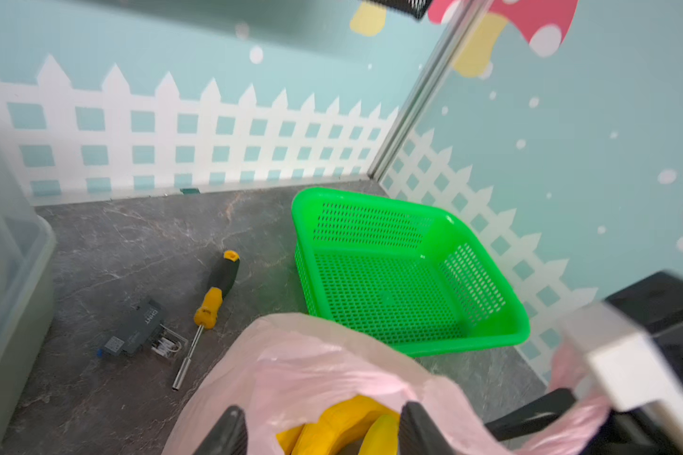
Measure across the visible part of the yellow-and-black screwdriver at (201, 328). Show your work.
Real span ≈ 18.2 cm
Edge pixels: (177, 389), (233, 250)
Span in the image = sqrt((233 - 177)^2 + (389 - 250)^2) = 150 px
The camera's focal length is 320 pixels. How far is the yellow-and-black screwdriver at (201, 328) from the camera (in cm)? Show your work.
Depth = focal length * real span / span in the image = 320 * 18.2 / 150 = 38.8 cm
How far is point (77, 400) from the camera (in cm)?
30.0
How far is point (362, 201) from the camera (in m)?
0.53
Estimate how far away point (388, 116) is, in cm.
72.9
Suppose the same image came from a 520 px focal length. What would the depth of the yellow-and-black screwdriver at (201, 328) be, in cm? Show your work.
Depth = focal length * real span / span in the image = 520 * 18.2 / 150 = 63.1 cm
